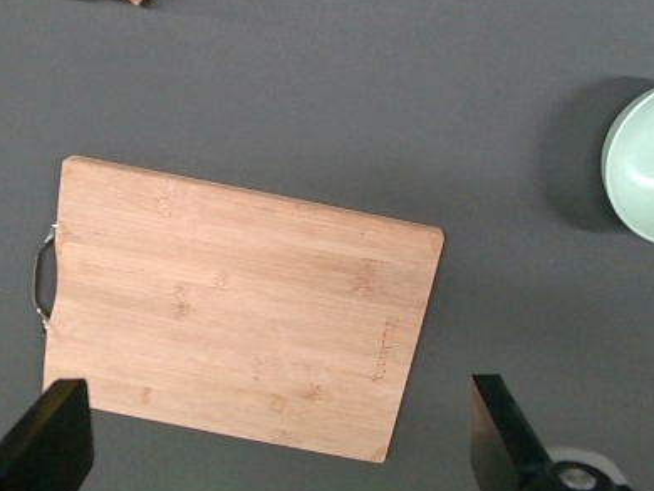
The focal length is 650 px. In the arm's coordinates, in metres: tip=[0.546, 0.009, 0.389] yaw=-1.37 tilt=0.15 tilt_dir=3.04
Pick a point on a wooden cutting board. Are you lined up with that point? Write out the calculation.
Wooden cutting board: pixel (223, 309)
Where the gripper would land: (331, 139)
Offset right in the picture ≈ -0.099 m
Offset up in the picture ≈ -0.149 m
Picture right, in the arm's axes = (cos(yaw), sin(yaw)) = (cos(-1.37), sin(-1.37)) = (0.199, -0.980)
Picture up, in the arm's axes = (-sin(yaw), cos(yaw)) = (0.980, 0.199)
Move = offset right × picture right + offset up × picture up = -0.099 × (0.199, -0.980) + (-0.149) × (0.980, 0.199) = (-0.166, 0.067) m
New position = tip + move = (0.546, 0.009) + (-0.166, 0.067) = (0.380, 0.076) m
Distance to move = √((-0.166)² + 0.067²) = 0.179 m
Lined up (within 0.02 m)? 0.179 ≥ 0.02, so no
